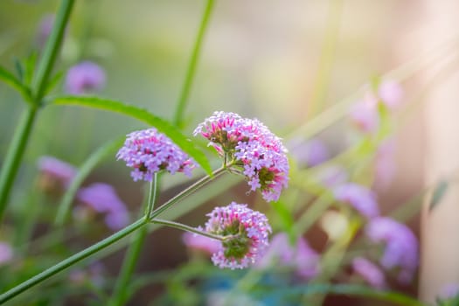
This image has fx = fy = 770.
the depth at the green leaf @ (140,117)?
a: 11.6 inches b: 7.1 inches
a

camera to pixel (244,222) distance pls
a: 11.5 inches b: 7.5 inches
a

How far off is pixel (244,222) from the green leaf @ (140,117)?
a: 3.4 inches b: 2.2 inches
b

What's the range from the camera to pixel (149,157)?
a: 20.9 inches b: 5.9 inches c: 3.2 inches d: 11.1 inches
d

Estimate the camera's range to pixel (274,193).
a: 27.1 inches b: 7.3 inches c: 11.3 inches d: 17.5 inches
c

